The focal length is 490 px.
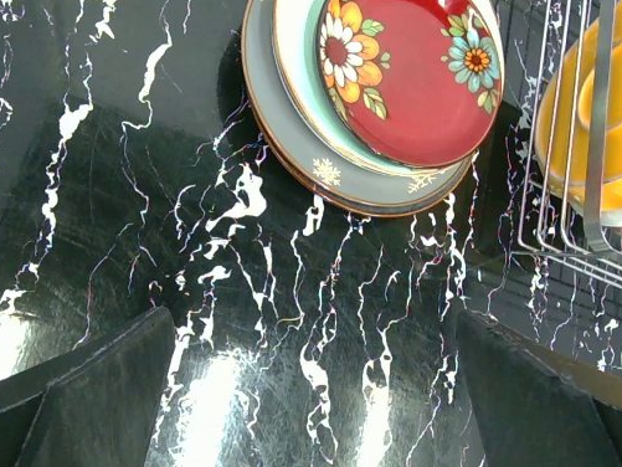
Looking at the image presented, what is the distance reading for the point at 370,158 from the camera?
34.7cm

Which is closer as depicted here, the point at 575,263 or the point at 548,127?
the point at 548,127

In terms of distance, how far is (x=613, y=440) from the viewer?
2.71 inches

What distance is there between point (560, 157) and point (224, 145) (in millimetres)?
278

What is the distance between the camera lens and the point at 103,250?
0.315 m

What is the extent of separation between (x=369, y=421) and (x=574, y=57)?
0.360 m

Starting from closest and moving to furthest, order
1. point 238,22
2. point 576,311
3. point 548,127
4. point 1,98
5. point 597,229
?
1. point 1,98
2. point 597,229
3. point 238,22
4. point 548,127
5. point 576,311

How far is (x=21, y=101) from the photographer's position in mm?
311

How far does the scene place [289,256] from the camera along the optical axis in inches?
14.34

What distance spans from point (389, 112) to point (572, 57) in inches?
7.80

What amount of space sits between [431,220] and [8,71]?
0.328m

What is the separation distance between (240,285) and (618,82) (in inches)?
12.97

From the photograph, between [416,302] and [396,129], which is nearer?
[396,129]

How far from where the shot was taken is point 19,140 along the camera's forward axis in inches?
12.08

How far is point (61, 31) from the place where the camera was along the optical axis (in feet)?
1.077

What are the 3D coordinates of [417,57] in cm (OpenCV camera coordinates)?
(8.2, -13.5, 37.7)

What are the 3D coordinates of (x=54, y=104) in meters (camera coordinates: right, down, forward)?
(-0.165, -0.082, 0.319)

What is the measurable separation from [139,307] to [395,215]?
19.6 centimetres

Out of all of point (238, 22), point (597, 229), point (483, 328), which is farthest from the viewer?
point (238, 22)

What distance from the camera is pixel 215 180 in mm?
352

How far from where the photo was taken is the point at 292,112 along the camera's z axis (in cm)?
33.8

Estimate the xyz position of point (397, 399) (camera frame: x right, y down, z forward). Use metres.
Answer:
(0.070, 0.133, 0.380)

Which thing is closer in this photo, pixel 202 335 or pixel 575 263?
pixel 202 335
